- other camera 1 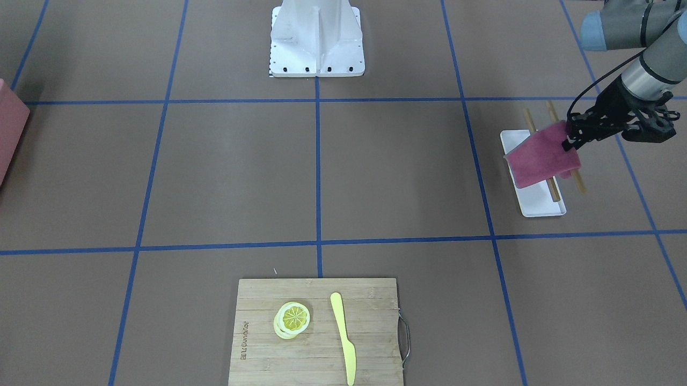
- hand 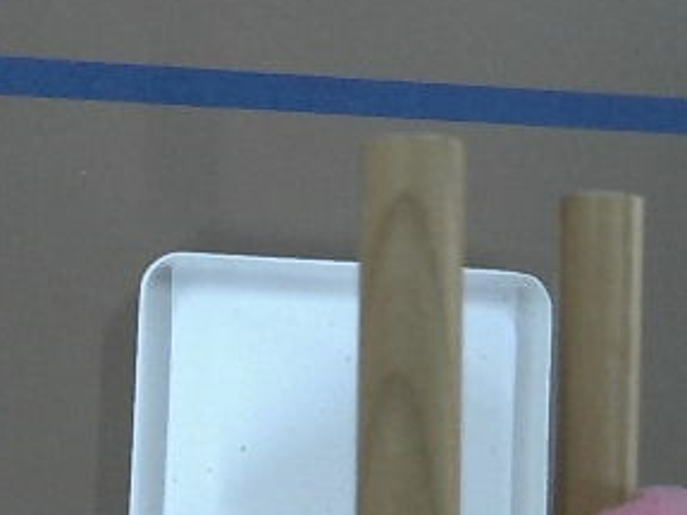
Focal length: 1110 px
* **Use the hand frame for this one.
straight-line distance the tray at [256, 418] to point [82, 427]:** 4.4 centimeters
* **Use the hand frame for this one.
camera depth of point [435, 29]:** 30.5 centimeters
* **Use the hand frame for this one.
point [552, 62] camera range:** 31.0 centimeters
